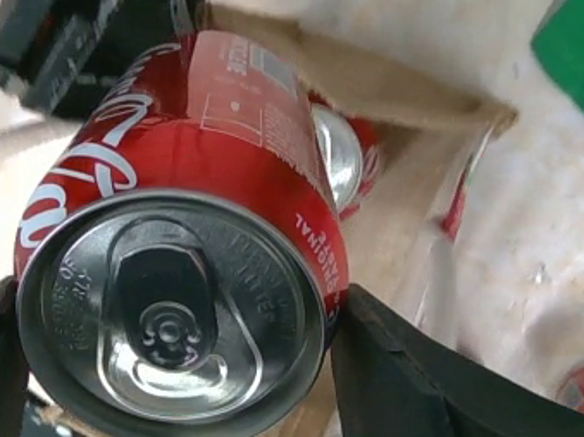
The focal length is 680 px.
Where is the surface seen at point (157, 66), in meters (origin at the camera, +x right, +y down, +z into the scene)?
(-0.031, -0.035, 0.150)

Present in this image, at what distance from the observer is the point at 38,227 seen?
4.37 inches

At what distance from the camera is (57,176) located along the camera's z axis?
0.114 m

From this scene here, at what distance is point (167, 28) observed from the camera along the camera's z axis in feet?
0.722

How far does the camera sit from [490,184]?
16.01 inches

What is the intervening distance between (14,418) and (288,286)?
0.175ft

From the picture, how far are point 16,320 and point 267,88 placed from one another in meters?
0.071

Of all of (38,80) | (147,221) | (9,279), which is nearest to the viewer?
(147,221)

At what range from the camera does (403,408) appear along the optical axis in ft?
0.320

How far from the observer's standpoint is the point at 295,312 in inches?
4.63

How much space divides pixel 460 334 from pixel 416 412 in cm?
34.7

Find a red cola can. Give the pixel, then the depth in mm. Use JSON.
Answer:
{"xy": [178, 276], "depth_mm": 112}

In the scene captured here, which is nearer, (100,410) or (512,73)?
(100,410)

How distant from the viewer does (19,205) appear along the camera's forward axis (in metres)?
0.470

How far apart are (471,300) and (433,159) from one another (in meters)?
0.088

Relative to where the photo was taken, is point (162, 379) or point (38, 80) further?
point (38, 80)

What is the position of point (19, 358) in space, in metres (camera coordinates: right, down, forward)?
(-0.050, 0.026, 0.119)

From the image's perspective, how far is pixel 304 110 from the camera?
0.516ft
